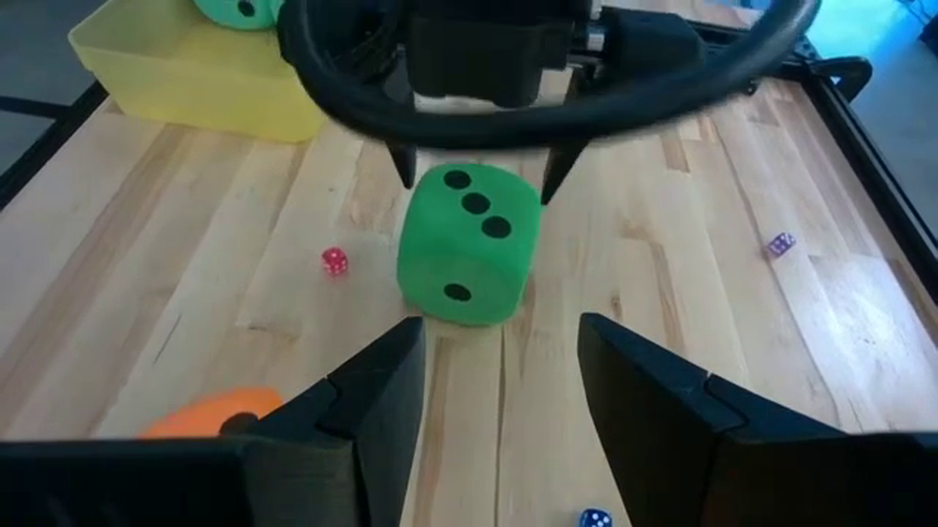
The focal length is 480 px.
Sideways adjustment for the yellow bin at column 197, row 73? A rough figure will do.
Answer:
8 inches left.
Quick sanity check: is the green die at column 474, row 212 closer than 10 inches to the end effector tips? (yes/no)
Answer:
Yes.
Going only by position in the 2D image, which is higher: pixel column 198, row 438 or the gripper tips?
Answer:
The gripper tips.
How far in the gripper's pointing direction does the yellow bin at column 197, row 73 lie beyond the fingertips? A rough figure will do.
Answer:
11 inches.
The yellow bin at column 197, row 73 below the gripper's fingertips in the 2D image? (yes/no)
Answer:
No.
